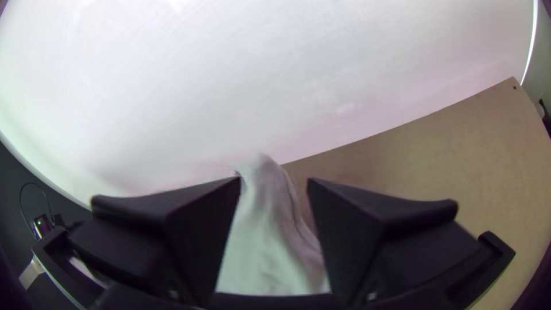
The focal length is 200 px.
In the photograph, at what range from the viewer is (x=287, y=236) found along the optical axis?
7.40 inches

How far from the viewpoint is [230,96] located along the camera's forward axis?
7.77 inches

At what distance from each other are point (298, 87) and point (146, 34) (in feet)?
0.515

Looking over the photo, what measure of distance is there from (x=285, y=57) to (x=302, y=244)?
183 millimetres

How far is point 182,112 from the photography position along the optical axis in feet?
0.694

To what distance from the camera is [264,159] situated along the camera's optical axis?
0.262 m

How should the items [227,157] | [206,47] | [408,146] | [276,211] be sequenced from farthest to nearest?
[227,157] > [276,211] > [408,146] > [206,47]

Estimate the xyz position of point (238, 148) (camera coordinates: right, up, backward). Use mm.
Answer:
(-49, -24, -265)

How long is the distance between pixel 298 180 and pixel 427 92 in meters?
0.195

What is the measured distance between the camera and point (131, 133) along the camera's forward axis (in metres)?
0.236

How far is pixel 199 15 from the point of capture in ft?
0.426

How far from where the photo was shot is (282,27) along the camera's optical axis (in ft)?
0.473

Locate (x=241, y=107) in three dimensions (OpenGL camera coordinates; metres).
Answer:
(-0.036, 0.026, -0.210)

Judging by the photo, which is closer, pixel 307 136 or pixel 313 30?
pixel 313 30

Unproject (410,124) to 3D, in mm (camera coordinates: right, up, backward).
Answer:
(153, 7, -184)

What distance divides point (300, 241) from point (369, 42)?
0.206m

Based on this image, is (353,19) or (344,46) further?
(344,46)

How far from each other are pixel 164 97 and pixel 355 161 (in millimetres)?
221

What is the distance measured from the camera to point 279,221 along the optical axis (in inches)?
7.95

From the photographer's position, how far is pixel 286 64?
0.560 feet

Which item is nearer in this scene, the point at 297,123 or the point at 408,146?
the point at 408,146

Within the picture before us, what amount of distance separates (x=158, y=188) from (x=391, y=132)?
0.452 metres

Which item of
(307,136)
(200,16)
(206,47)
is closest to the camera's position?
(200,16)
